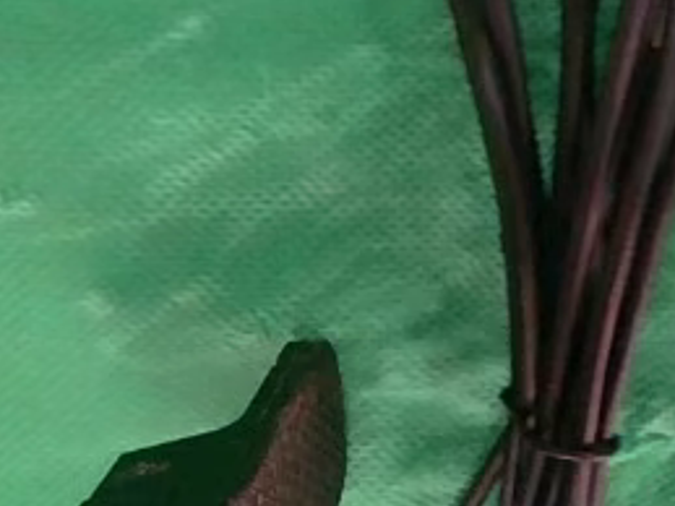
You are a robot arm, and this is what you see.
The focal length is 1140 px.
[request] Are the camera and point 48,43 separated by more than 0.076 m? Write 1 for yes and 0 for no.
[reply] 1
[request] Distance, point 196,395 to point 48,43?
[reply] About 0.046 m
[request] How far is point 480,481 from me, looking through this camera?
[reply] About 0.154 m
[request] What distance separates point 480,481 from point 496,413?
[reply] About 0.010 m
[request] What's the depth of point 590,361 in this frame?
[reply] About 0.140 m
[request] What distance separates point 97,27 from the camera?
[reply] About 0.139 m
